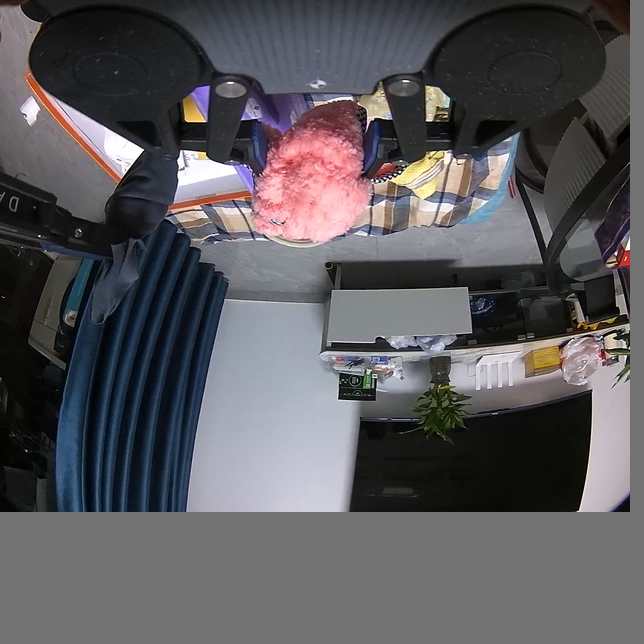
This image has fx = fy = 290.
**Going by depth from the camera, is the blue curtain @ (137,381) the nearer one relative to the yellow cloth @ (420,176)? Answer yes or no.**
No.

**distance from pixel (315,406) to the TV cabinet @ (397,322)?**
That's roughly 73.1 cm.

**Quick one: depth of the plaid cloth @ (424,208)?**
Around 42.9 cm.

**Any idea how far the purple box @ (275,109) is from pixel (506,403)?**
Roughly 173.6 cm in a straight line.

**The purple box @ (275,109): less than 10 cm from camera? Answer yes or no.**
No.

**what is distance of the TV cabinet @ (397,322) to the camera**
Looks like 114.0 cm.

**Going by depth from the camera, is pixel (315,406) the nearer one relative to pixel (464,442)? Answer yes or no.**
No.

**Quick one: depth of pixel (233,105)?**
The camera is 6.4 cm from pixel (233,105).

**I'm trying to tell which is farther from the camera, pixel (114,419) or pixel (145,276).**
Pixel (145,276) sits farther back.

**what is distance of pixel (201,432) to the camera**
Depth: 141.6 cm.

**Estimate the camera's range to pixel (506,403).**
Roughly 117.2 cm.

